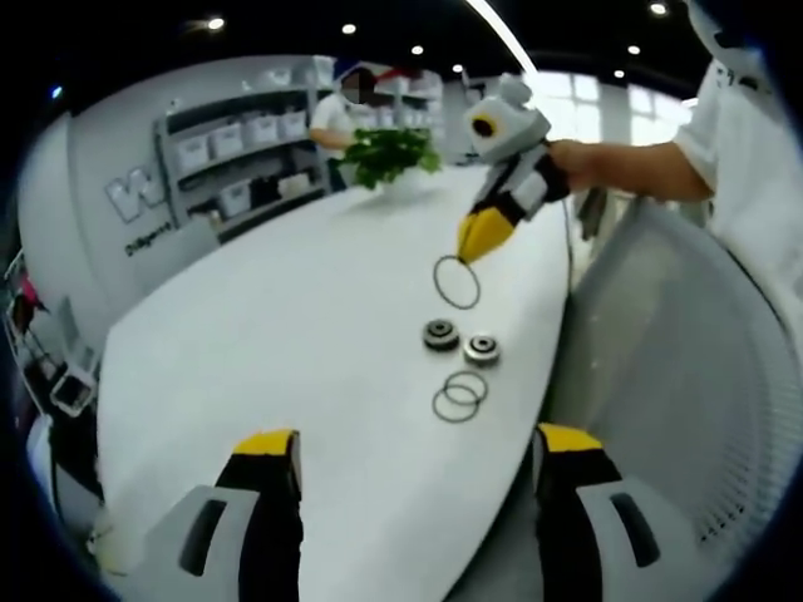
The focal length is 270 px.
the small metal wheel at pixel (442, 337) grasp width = 0.040 metres
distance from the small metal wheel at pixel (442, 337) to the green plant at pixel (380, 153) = 0.738 metres
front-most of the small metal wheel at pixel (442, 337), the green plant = the small metal wheel
